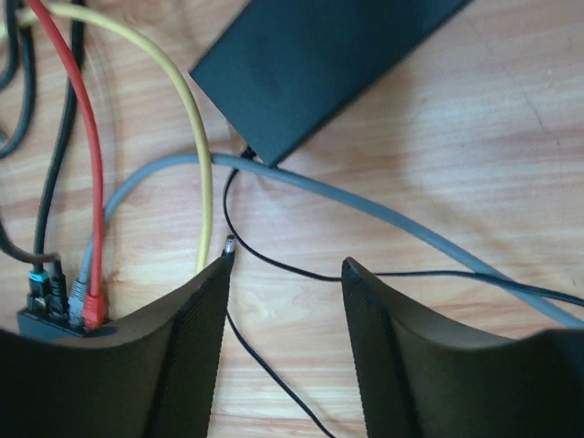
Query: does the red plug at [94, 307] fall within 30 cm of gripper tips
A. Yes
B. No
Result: A
